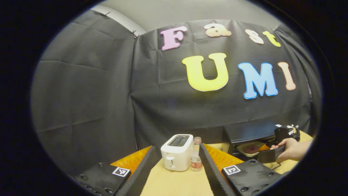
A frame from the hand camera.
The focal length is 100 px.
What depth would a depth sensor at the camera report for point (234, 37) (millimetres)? 616
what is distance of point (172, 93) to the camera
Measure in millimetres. 753
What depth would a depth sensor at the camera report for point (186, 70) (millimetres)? 747
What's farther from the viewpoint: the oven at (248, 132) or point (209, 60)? point (209, 60)
